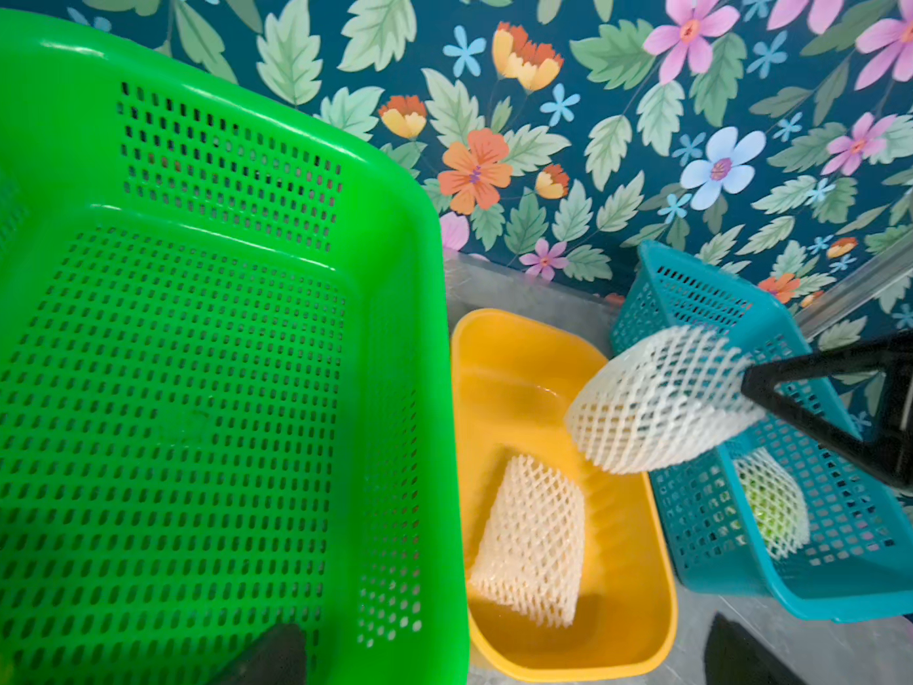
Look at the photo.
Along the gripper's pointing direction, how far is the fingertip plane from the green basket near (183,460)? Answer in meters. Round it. 0.15
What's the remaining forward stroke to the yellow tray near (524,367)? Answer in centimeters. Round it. 31
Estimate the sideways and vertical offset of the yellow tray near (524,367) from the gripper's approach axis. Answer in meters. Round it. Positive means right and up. 0.01, -0.07
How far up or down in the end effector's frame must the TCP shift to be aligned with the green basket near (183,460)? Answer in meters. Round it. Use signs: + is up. -0.06
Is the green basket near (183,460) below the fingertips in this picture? no
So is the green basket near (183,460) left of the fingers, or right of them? left
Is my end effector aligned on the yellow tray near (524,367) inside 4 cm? no
